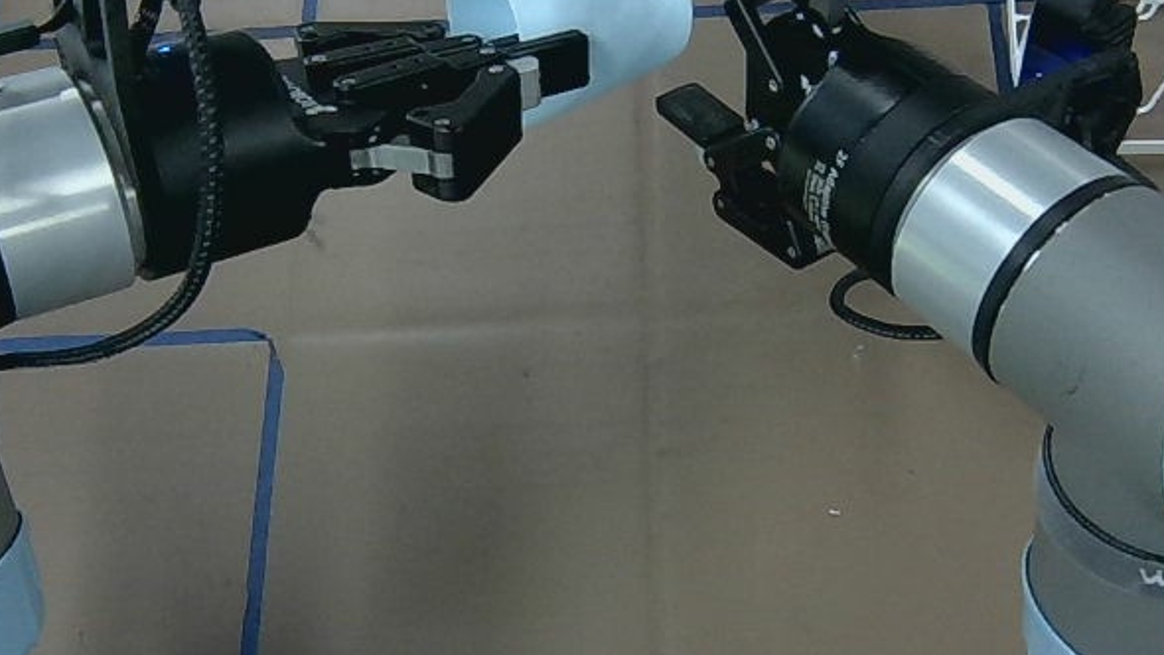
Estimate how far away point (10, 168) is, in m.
0.409
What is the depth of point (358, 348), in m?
0.889
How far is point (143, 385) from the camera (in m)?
0.885
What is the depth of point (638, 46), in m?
0.561
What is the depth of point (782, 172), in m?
0.482
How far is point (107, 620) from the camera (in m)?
0.825
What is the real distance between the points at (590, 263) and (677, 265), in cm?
5.7
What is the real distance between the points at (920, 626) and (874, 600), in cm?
2.9
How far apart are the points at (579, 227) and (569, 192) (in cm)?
3.1
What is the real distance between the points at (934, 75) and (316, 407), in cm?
52.7
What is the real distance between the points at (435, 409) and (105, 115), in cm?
46.0
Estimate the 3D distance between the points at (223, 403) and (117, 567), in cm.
11.8
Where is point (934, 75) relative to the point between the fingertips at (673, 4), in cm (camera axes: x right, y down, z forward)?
8.3, 5.1, -11.2
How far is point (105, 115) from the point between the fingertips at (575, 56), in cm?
18.9
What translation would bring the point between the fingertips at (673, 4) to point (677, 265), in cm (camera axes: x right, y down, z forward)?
1.4, 9.0, 32.8
